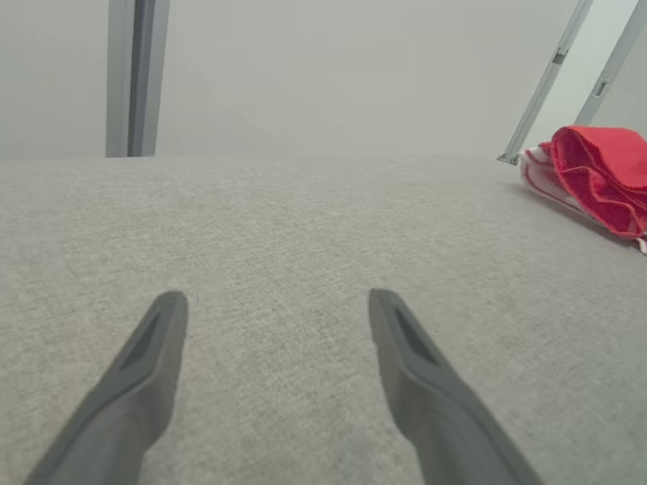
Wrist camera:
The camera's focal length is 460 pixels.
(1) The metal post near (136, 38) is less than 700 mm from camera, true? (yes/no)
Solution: yes
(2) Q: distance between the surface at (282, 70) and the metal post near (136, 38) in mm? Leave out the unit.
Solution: 213
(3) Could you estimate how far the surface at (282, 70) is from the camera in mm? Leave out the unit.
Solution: 662
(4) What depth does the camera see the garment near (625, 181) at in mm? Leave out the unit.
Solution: 366
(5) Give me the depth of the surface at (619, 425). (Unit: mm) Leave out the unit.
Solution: 164
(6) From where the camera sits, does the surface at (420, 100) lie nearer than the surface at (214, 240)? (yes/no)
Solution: no
